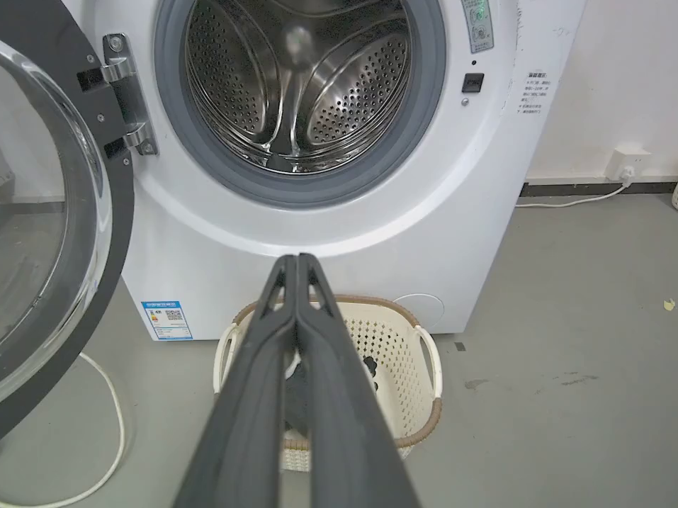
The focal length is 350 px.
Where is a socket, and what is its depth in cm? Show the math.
Position in the image: (631, 158)
Edge pixels: (619, 181), (636, 146)
Span in the image = sqrt((636 - 619)**2 + (181 - 146)**2) = 39 px
Physical span ~ 11.0 cm
Depth = focal length * physical span / span in the image = 350 * 11.0 / 39 = 98.7 cm
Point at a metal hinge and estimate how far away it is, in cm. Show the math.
Position in the image: (118, 73)
Edge pixels: (109, 35), (142, 154)
Span in the image = sqrt((142 - 109)**2 + (154 - 35)**2) = 123 px
Physical span ~ 13.9 cm
Depth = focal length * physical span / span in the image = 350 * 13.9 / 123 = 39.6 cm
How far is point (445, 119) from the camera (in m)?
0.429
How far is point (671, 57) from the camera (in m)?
0.835
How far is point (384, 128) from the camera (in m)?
0.469
